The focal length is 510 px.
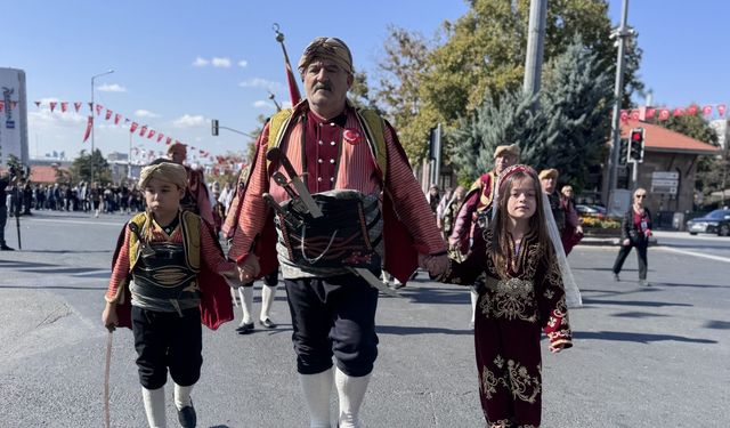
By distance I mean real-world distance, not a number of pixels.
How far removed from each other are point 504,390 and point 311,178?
5.12 feet

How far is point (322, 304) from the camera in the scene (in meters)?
2.55

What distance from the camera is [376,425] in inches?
124

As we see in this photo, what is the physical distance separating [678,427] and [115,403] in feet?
12.1

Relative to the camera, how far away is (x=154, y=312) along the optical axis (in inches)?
109

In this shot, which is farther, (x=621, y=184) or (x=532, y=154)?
(x=621, y=184)

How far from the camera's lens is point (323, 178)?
2504 millimetres

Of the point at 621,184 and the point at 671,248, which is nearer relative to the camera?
the point at 671,248

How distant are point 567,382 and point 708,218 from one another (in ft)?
97.4

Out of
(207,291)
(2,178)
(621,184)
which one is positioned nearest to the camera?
(207,291)

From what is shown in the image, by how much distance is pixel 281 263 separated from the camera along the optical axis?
267 centimetres

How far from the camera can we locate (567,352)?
486cm

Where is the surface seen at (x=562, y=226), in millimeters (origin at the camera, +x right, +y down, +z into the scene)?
(2476, 157, 6371)

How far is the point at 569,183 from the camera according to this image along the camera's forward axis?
20672mm

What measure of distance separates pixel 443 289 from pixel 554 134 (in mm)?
12448

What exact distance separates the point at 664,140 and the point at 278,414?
42466mm

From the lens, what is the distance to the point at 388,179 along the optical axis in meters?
2.70

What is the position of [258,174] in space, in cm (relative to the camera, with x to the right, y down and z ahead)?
(-56, -21, 268)

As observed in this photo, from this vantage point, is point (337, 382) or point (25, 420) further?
point (25, 420)

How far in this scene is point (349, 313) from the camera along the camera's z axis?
8.04 feet

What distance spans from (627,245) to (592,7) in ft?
55.4

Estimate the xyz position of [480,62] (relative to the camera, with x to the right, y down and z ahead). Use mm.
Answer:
(5165, -6767, 22719)

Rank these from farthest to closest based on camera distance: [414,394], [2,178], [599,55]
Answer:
[599,55] > [2,178] > [414,394]
